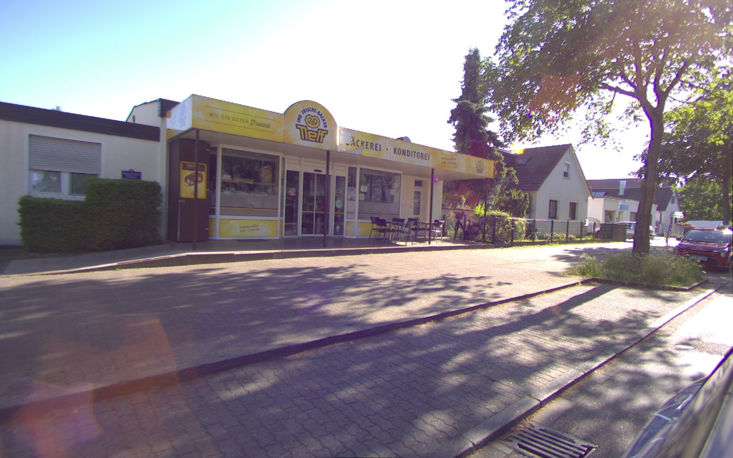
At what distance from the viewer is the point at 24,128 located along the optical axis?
8.46 metres

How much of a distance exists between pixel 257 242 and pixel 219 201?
5.55ft

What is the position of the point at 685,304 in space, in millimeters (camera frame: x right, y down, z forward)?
(6089, 1447, 7133)

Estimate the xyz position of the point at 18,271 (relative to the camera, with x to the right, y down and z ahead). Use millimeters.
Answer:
(-5730, 745, 6327)

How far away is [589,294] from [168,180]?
10495 millimetres

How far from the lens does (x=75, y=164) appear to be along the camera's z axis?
9142mm

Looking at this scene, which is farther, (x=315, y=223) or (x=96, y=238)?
(x=315, y=223)

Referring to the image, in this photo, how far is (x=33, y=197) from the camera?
746 centimetres

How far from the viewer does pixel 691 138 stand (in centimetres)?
2210

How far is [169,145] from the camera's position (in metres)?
10.3

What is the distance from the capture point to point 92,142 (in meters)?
9.36

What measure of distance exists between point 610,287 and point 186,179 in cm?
1039

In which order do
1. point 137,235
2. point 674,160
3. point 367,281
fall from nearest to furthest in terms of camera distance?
1. point 367,281
2. point 137,235
3. point 674,160

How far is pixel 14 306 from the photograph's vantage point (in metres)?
4.59

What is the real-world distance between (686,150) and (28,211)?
3004 centimetres

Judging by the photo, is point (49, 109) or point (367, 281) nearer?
point (367, 281)

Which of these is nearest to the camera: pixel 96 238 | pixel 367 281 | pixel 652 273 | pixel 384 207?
pixel 367 281

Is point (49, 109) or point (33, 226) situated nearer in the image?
point (33, 226)

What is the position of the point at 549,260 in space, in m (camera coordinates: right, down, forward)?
(5.85, 1.09, 11.80)

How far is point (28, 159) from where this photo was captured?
8547mm

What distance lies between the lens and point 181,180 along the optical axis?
957cm

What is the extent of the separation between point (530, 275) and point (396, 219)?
484 centimetres

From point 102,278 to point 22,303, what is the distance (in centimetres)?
148
